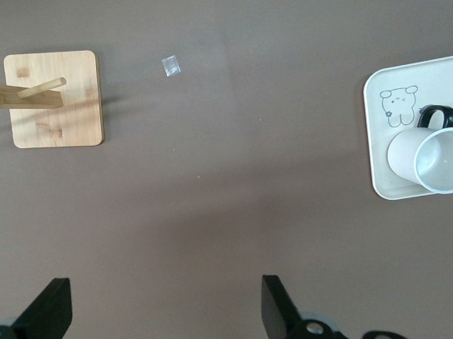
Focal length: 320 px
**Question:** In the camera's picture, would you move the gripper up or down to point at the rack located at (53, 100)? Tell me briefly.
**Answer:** It has to go up to point at the rack located at (53, 100).

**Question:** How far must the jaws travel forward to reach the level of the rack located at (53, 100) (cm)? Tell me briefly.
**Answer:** 37.4 centimeters forward.

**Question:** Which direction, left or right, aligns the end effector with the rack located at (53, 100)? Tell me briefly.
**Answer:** The rack located at (53, 100)? left.

